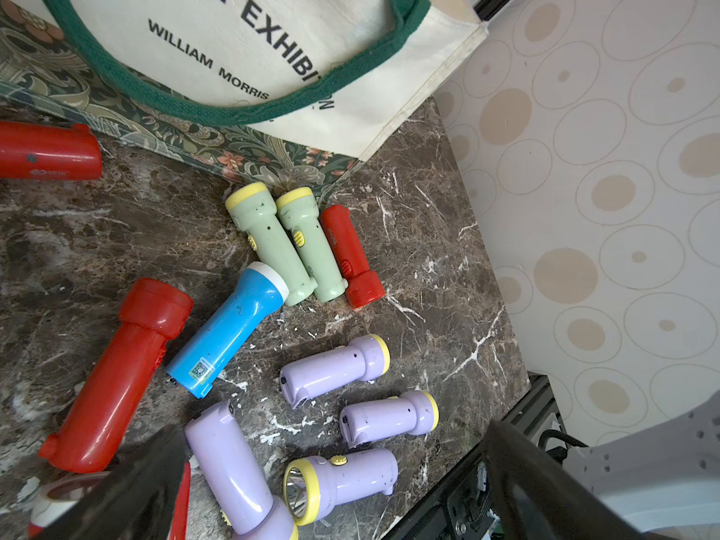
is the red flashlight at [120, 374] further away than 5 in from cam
Yes.
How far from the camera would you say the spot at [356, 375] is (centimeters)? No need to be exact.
Somewhere near 32 cm.
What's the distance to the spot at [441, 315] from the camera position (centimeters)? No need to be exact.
Close to 50 cm.
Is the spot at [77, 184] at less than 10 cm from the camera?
No.
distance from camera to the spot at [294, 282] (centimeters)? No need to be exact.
I'd say 30 cm.
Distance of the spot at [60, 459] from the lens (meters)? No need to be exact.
It's 0.17 m away.
